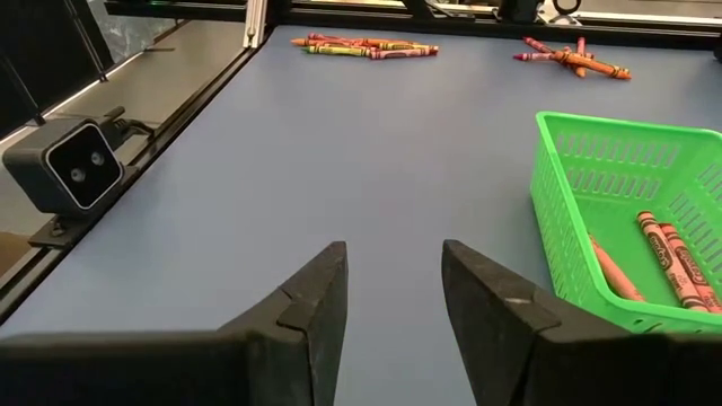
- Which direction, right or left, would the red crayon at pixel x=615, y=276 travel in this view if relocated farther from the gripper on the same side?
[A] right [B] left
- [A]
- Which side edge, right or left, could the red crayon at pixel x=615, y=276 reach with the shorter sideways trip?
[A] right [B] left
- [A]
